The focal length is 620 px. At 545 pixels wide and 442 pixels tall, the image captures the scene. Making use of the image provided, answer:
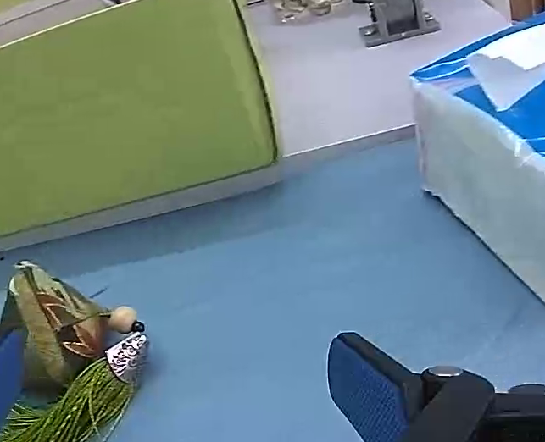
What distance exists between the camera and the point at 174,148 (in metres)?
0.270

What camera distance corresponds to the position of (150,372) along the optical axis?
223 mm

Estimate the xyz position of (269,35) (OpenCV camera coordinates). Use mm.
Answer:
(-1, -124, 415)

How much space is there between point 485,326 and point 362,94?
0.156 m

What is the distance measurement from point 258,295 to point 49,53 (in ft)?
0.421

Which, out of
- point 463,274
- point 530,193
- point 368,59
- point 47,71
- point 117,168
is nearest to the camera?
point 530,193

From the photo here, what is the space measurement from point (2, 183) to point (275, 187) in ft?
0.415

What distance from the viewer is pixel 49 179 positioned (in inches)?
10.80

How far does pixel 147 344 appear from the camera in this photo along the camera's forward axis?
221mm

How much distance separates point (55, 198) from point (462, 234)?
180mm

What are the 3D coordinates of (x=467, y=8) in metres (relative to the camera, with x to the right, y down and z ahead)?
(0.128, -0.133, 0.377)

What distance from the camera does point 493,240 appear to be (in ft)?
0.718

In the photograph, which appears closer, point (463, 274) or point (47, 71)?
point (463, 274)

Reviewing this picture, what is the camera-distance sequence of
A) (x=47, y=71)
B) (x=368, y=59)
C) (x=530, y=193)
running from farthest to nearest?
(x=368, y=59) > (x=47, y=71) > (x=530, y=193)

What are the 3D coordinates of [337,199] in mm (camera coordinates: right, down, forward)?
(28, -9, 272)

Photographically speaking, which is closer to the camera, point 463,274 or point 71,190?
point 463,274

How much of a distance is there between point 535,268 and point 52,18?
326 mm

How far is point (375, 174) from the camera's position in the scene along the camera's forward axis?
27.7cm

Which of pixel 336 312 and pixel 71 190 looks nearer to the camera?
pixel 336 312

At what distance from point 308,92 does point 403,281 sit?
14.3cm

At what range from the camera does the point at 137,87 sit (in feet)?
0.825

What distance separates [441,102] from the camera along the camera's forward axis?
21.4 cm

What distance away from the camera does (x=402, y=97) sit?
30.6 centimetres
